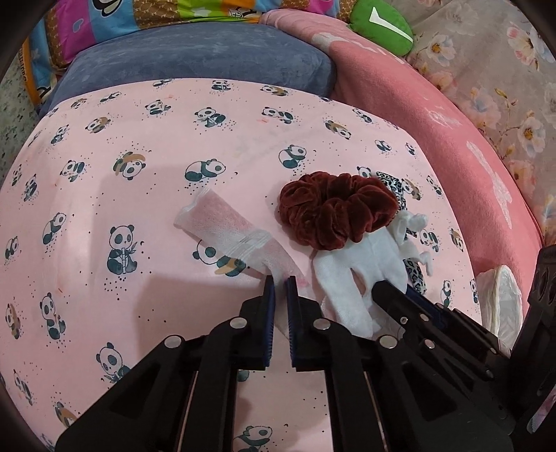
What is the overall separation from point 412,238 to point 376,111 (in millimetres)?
370

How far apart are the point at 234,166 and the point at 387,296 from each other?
5.84 inches

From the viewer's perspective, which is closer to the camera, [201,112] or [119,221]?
[119,221]

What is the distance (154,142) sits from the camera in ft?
0.509

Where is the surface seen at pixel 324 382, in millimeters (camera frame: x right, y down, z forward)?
(27, 100, 110)

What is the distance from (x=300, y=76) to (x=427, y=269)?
508 millimetres

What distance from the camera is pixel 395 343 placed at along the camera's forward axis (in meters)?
0.064

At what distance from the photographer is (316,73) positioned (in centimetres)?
45.4

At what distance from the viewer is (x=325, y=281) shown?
0.134 m

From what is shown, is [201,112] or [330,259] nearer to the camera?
[330,259]

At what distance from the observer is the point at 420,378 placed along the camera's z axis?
0.155 feet

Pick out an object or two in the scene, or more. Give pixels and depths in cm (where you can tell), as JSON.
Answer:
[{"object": "white trash bag", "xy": [500, 299]}, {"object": "pink panda sheet", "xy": [103, 173], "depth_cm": 12.9}, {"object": "thin white-and-pink paper strip", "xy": [221, 226], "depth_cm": 13.4}, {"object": "dark red velvet scrunchie", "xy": [334, 212], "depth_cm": 12.2}, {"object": "pink blanket", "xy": [452, 139], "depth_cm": 29.6}, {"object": "blue cushion", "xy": [195, 58], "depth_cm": 28.1}]

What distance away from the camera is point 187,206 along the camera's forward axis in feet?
0.450

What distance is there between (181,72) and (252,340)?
41.5 cm

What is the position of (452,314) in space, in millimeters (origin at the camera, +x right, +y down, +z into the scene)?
(125, 64, 110)

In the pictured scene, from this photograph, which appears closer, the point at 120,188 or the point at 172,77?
the point at 120,188

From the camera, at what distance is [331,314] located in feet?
0.412

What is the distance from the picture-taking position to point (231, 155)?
0.168 m
